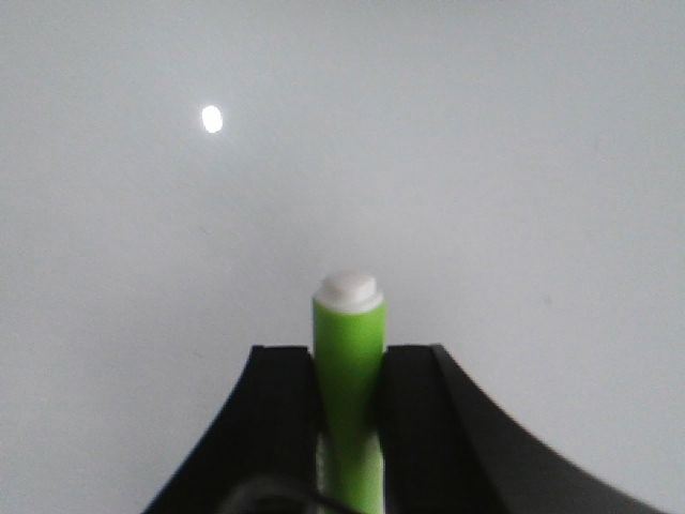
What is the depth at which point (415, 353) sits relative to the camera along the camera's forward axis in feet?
0.359

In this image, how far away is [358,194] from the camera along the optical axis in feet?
0.889

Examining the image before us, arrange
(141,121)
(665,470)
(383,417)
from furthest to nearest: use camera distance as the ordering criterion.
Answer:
1. (141,121)
2. (665,470)
3. (383,417)

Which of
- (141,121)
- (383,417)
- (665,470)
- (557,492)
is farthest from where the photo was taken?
(141,121)

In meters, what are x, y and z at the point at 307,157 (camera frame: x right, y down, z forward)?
(-0.016, -0.045, 0.276)

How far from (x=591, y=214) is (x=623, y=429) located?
10.3 centimetres

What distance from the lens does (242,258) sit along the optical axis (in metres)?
0.262

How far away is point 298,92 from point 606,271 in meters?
0.182

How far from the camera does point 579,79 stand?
28.7cm

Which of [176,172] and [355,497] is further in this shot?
[176,172]

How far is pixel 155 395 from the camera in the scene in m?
0.245

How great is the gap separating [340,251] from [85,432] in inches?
5.65

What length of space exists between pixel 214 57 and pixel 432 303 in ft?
0.577

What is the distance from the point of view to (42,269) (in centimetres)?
25.9

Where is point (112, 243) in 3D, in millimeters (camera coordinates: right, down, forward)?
(-112, -1, 263)

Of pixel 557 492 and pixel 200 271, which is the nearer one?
pixel 557 492

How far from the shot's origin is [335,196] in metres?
0.271

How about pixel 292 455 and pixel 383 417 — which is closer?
pixel 292 455

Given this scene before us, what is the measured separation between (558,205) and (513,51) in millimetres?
89

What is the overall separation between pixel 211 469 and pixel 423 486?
3.1 centimetres

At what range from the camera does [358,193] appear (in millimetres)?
271

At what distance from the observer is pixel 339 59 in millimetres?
289

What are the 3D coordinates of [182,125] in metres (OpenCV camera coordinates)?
(-0.083, -0.063, 0.279)
